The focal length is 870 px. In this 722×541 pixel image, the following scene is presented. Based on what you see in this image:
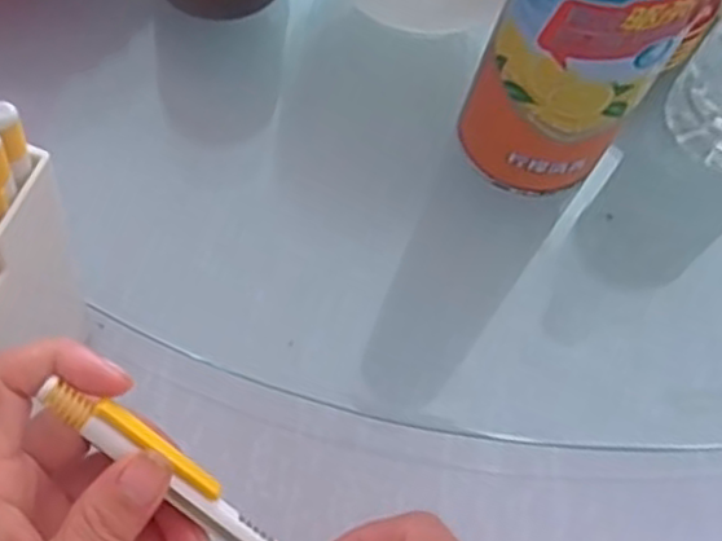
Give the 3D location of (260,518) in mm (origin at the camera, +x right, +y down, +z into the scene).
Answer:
(-42, 102, 352)

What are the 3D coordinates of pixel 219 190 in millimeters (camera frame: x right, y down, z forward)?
(-91, -49, 538)

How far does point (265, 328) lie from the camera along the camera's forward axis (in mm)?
556

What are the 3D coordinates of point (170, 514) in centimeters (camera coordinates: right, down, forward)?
(-6.1, 7.7, 26.6)

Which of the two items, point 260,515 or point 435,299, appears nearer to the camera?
point 260,515

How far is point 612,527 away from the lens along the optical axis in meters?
0.382

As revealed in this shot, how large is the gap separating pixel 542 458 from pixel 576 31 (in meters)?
0.175

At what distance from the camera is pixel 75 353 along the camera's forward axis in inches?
9.84

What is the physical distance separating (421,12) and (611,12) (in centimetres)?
13.3

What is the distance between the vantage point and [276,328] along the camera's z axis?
55.4 centimetres

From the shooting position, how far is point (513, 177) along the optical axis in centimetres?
40.5

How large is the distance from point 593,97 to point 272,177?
226 millimetres

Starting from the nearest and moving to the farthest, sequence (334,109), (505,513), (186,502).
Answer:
(186,502) → (505,513) → (334,109)

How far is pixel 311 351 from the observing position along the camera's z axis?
1.814ft

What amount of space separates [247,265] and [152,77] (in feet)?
0.433

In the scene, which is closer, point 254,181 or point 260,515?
point 260,515

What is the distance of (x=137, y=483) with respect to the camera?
0.247 meters

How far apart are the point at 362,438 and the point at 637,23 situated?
0.189 meters

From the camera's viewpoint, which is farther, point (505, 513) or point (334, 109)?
point (334, 109)

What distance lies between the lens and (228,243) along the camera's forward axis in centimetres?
54.8

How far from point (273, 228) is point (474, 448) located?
0.700 feet

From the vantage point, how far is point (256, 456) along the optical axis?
1.199ft

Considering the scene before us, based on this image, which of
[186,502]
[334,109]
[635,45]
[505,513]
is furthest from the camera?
[334,109]
